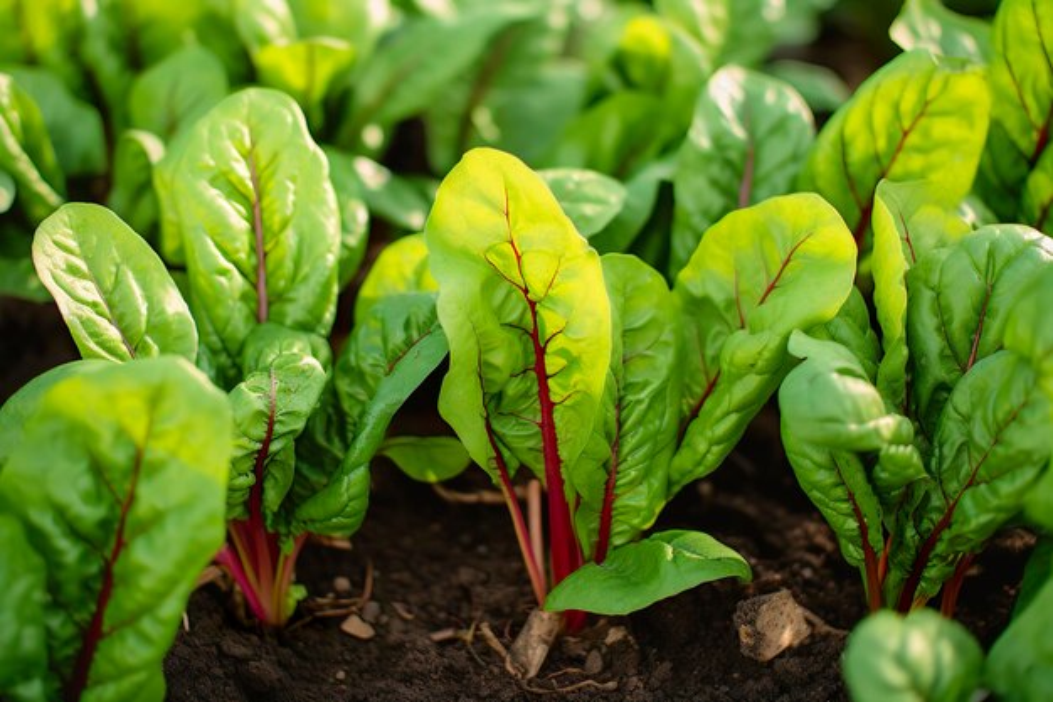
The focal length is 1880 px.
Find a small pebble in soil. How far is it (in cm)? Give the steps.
Location: (769, 625)
Endpoints: (739, 640), (801, 610)
Apparent size = sqrt((801 - 739)**2 + (640 - 610)**2) = 69 px
Real size ~ 2.4 cm
Depth = focal length * real size / apparent size = 1880 * 2.4 / 69 = 65.4 cm
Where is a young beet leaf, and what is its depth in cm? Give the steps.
Location: (520, 335)
Endpoints: (490, 150), (544, 598)
Apparent size = sqrt((544 - 490)**2 + (598 - 150)**2) = 451 px
Real size ~ 15.0 cm
Depth = focal length * real size / apparent size = 1880 * 15.0 / 451 = 62.5 cm
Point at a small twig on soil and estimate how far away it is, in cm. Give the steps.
Location: (475, 495)
Endpoints: (436, 494), (522, 497)
Apparent size = sqrt((522 - 436)**2 + (497 - 494)**2) = 86 px
Real size ~ 3.4 cm
Depth = focal length * real size / apparent size = 1880 * 3.4 / 86 = 74.3 cm
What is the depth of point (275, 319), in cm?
67.9
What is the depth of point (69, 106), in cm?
79.1
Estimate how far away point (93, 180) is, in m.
0.81
